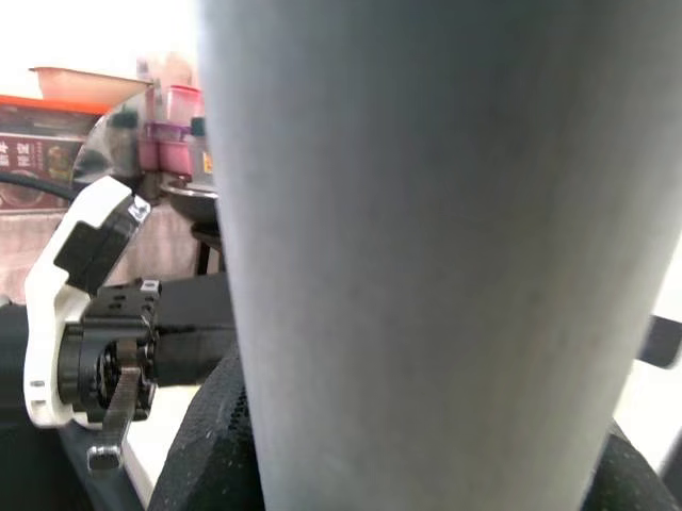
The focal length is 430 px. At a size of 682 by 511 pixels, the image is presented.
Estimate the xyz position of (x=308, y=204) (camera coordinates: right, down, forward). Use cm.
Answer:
(-0.4, -0.5, 5.2)

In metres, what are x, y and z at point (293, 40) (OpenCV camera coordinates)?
(-0.005, -0.023, 0.047)

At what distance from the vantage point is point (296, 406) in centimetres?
6.1

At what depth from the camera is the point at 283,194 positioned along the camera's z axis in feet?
0.174

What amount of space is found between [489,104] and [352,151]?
0.016m

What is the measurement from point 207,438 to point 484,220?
49mm

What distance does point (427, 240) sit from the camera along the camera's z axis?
0.050 metres

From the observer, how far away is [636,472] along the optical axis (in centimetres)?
6.5

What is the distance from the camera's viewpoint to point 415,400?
0.183ft

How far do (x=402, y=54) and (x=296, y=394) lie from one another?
45mm

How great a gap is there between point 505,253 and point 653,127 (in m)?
0.022

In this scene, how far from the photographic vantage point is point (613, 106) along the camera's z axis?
48mm

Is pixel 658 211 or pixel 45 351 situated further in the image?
pixel 45 351

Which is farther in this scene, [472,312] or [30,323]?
[30,323]

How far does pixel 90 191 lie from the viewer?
0.202 metres

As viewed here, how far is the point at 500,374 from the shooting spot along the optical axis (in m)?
0.054

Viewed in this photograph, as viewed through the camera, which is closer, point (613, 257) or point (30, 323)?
point (613, 257)
